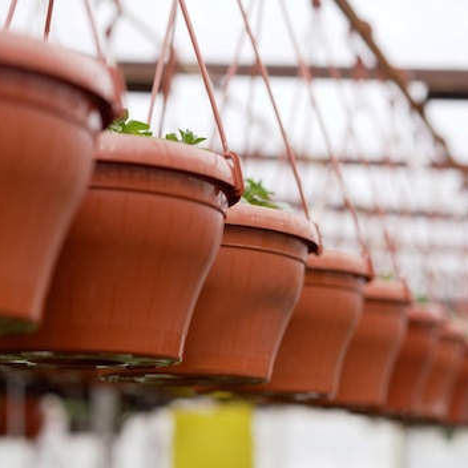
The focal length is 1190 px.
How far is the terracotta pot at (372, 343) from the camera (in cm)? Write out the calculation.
Opposite edges: (394, 279), (357, 406)
Physical size ≈ 19.7 cm
Size in the image = √((394 − 357)² + (406 − 279)²) = 132 px
Distance = focal length × physical size / size in the image = 1190 × 19.7 / 132 = 177.6 cm
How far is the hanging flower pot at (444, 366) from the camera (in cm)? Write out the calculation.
Opposite edges: (458, 329), (428, 418)
Physical size ≈ 19.3 cm
Size in the image = √((458 − 428)² + (418 − 329)²) = 94 px
Distance = focal length × physical size / size in the image = 1190 × 19.3 / 94 = 244.3 cm
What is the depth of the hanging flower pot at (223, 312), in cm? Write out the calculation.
Opposite edges: (302, 216), (170, 384)
Physical size ≈ 19.7 cm
Size in the image = √((302 − 170)² + (384 − 216)²) = 214 px
Distance = focal length × physical size / size in the image = 1190 × 19.7 / 214 = 109.5 cm
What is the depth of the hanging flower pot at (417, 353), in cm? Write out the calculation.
Opposite edges: (428, 307), (400, 414)
Physical size ≈ 20.0 cm
Size in the image = √((428 − 400)² + (414 − 307)²) = 111 px
Distance = focal length × physical size / size in the image = 1190 × 20.0 / 111 = 214.4 cm
